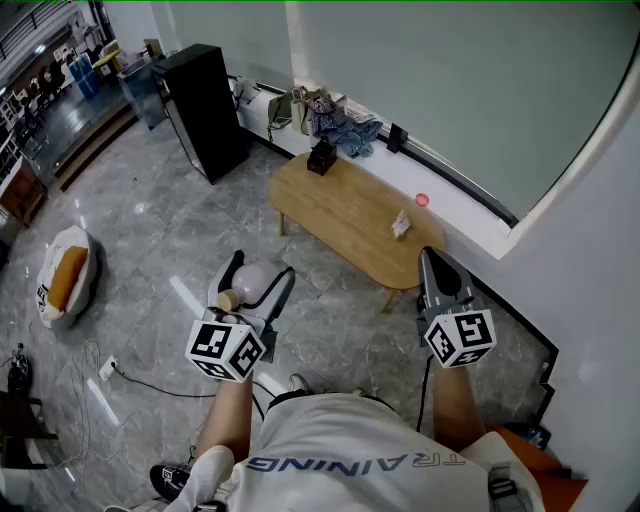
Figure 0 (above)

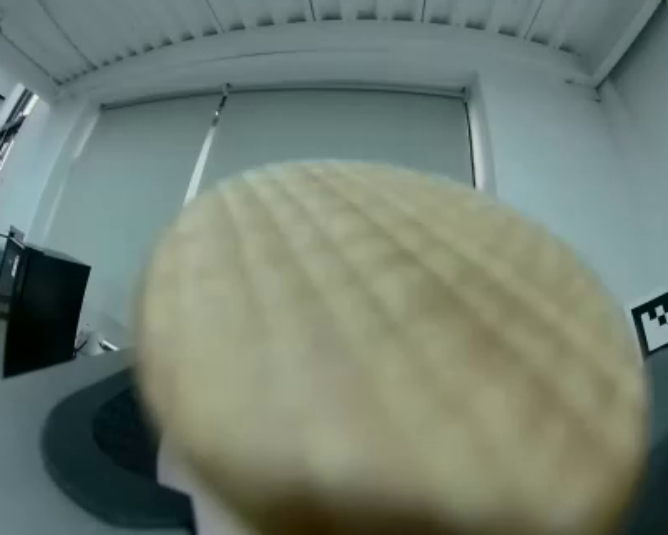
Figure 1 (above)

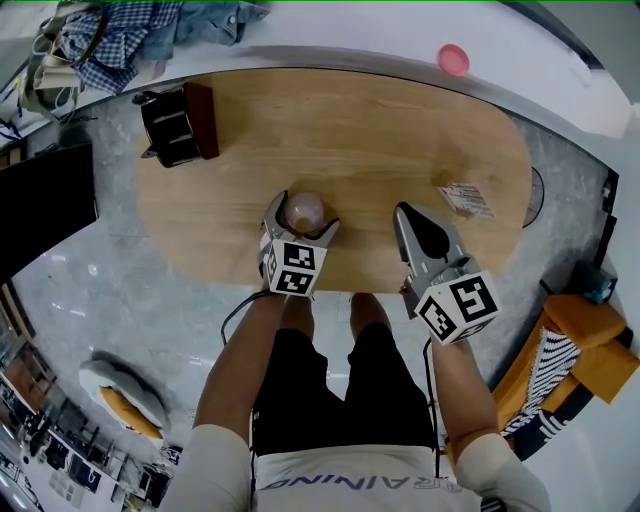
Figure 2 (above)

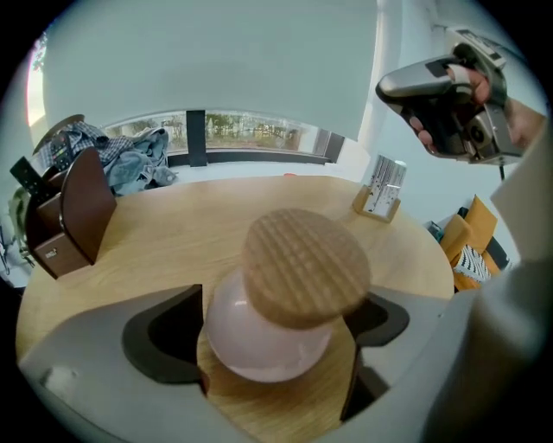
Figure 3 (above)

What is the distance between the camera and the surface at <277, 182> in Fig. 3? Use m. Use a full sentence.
Seen from the camera, the surface at <277, 182> in Fig. 3 lies at a depth of 0.33 m.

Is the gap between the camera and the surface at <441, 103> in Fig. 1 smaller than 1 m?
No.

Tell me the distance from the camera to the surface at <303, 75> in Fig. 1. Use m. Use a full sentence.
The camera is separated from the surface at <303, 75> in Fig. 1 by 1.40 m.

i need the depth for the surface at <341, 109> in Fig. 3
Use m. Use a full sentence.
From where the picture was taken, the surface at <341, 109> in Fig. 3 is about 0.54 m away.

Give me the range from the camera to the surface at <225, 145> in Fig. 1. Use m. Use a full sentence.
Looking through the camera, the surface at <225, 145> in Fig. 1 is about 1.47 m away.

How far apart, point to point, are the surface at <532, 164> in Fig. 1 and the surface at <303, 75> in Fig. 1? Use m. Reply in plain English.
Straight-line distance, the surface at <532, 164> in Fig. 1 to the surface at <303, 75> in Fig. 1: 1.53 m.

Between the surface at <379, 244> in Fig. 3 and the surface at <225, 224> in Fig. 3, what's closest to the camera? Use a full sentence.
Of the surface at <379, 244> in Fig. 3 and the surface at <225, 224> in Fig. 3, the lower depth value goes to the surface at <225, 224> in Fig. 3.

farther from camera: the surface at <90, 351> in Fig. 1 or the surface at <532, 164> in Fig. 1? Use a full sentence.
Between the surface at <90, 351> in Fig. 1 and the surface at <532, 164> in Fig. 1, the greater distance from the camera belongs to the surface at <90, 351> in Fig. 1.

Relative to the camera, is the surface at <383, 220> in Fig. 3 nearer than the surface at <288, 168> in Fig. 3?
Yes.

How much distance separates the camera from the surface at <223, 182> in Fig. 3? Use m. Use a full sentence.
The surface at <223, 182> in Fig. 3 is at a depth of 0.28 m.

